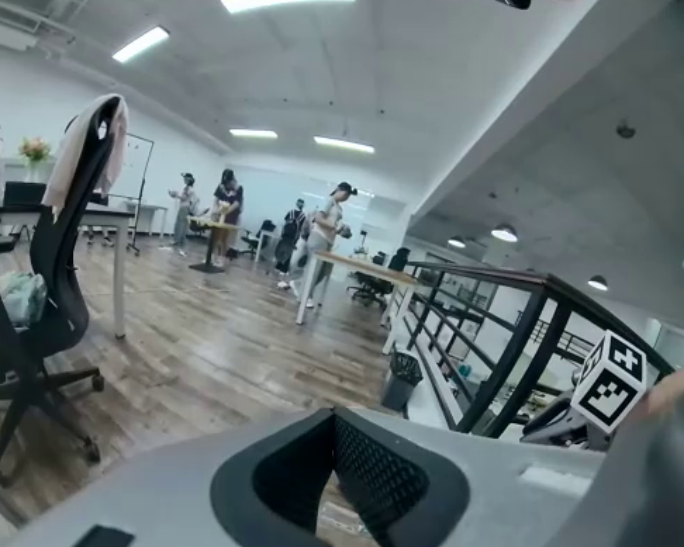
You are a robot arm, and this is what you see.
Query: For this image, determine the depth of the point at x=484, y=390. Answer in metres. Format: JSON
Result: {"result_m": 0.70}
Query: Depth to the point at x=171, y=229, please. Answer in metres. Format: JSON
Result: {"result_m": 4.57}
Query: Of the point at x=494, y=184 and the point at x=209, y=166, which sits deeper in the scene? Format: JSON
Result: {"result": "point at x=209, y=166"}
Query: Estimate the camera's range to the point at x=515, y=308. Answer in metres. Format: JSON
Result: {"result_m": 6.64}
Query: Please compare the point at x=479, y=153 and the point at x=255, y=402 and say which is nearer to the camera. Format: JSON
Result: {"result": "point at x=255, y=402"}
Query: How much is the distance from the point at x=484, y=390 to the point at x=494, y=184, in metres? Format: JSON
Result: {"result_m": 5.04}
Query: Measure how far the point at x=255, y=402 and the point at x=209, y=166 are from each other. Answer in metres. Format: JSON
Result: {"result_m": 6.54}
